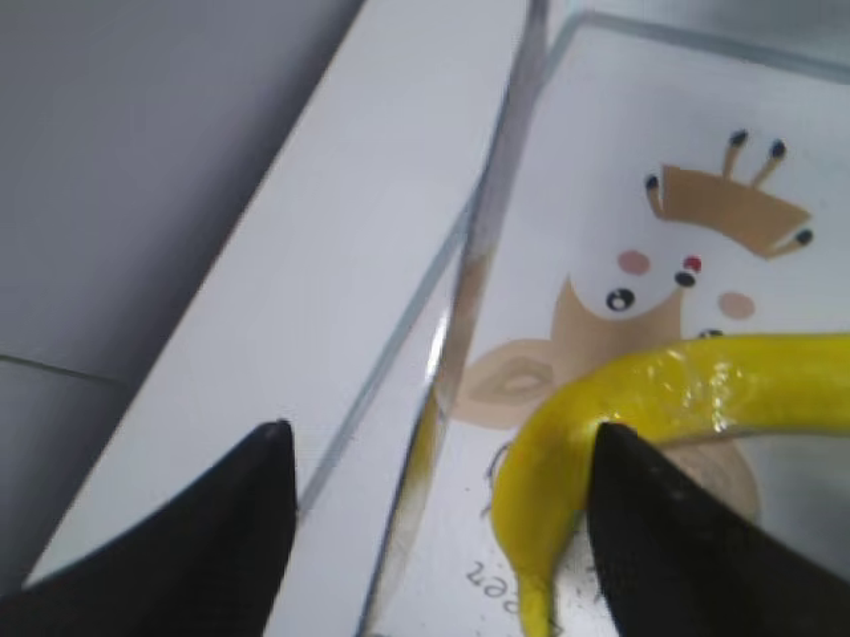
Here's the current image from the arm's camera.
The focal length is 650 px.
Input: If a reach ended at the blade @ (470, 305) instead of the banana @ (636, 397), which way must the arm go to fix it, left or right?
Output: Right
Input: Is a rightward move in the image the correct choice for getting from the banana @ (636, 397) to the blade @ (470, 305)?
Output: No
